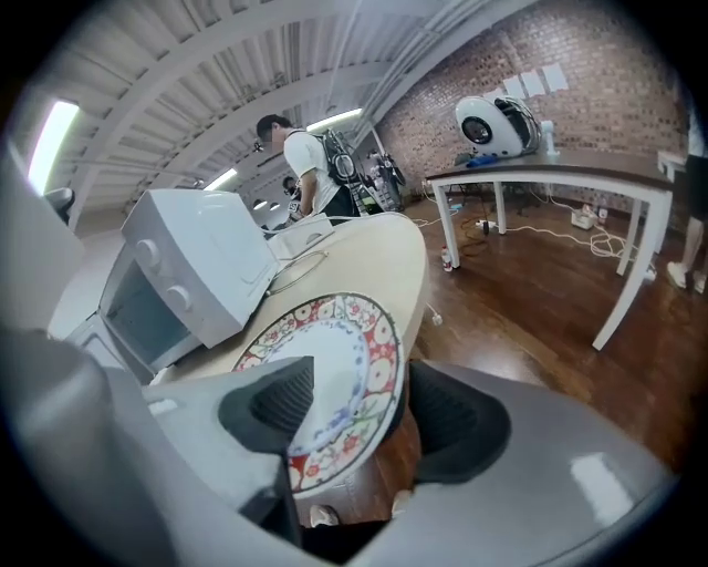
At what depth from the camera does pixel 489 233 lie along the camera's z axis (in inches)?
53.31

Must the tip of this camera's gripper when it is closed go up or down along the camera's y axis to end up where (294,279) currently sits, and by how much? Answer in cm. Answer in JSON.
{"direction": "up", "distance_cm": 5.4}

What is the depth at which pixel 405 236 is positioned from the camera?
0.278 meters

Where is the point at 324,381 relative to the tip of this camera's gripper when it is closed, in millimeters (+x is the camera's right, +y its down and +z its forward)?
(-18, 22, 5)

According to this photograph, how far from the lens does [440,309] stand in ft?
3.283

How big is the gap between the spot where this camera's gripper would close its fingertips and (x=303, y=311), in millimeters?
92

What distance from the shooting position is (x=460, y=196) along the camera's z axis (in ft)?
8.282

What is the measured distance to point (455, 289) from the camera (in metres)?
1.065

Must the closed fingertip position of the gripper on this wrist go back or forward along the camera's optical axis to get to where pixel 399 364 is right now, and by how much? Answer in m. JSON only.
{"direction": "back", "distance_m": 0.024}

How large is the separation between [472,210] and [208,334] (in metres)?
2.616

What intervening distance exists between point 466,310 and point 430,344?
12.09 inches

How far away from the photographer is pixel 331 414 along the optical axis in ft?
0.283

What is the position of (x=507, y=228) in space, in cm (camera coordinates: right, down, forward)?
(144.1, -49.9, 126.9)

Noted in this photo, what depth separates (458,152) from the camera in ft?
6.928

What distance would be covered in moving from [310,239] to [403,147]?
4075 millimetres

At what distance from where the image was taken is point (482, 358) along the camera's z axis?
2.115 ft

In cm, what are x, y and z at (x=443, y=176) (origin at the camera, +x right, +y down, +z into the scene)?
(48.5, -59.5, 81.2)

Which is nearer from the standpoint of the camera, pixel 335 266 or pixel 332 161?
pixel 335 266

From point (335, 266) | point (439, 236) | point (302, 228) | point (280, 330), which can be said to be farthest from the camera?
point (439, 236)

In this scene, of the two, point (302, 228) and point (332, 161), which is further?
point (332, 161)

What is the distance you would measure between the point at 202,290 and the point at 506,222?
2.175 m

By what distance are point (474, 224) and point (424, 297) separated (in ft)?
6.584

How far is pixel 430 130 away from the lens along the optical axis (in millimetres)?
2275

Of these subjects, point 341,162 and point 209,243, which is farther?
point 341,162

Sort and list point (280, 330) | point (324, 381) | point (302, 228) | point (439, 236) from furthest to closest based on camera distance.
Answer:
1. point (439, 236)
2. point (302, 228)
3. point (280, 330)
4. point (324, 381)

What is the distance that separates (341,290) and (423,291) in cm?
10.5

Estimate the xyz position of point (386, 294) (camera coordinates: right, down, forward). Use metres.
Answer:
(0.029, 0.014, 0.171)
